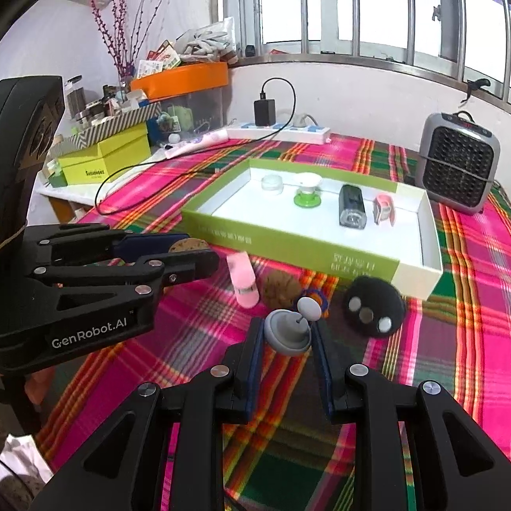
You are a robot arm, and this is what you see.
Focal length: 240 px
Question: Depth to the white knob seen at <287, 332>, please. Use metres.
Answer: Maybe 0.110m.

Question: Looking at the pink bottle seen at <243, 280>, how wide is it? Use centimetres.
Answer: I'd say 1.8cm.

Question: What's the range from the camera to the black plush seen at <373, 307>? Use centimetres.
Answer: Roughly 15.6cm from the viewpoint.

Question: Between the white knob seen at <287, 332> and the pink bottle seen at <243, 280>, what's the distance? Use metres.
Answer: About 0.071m.

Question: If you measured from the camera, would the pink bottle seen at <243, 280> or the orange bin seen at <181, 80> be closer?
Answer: It's the pink bottle.

